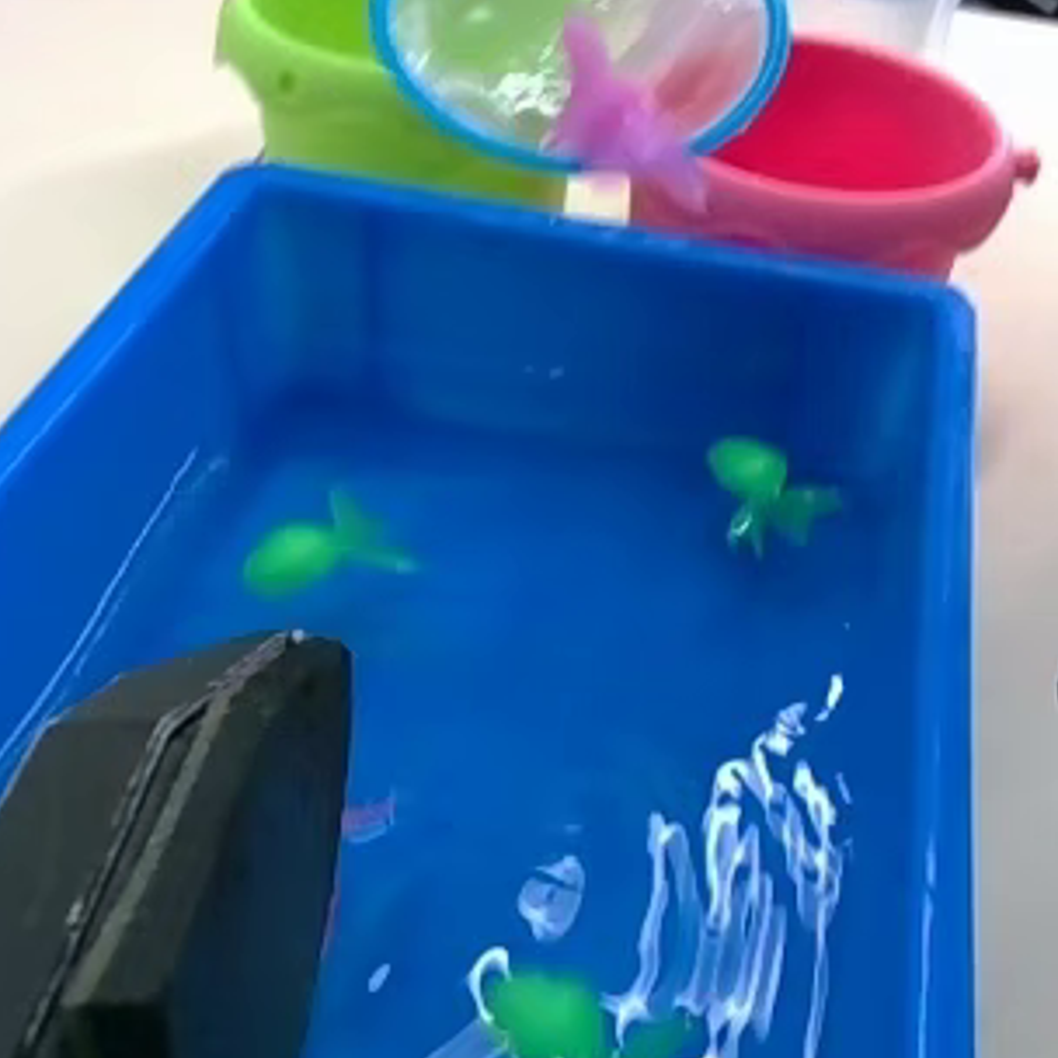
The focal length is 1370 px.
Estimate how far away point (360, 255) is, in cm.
33.4
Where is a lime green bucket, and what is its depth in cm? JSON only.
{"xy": [346, 133], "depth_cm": 34.0}
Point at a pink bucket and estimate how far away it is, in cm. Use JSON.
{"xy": [871, 165], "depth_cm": 42.7}
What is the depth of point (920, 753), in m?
0.220
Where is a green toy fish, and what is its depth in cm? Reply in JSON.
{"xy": [749, 464], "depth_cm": 35.4}
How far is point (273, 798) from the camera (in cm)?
7.5
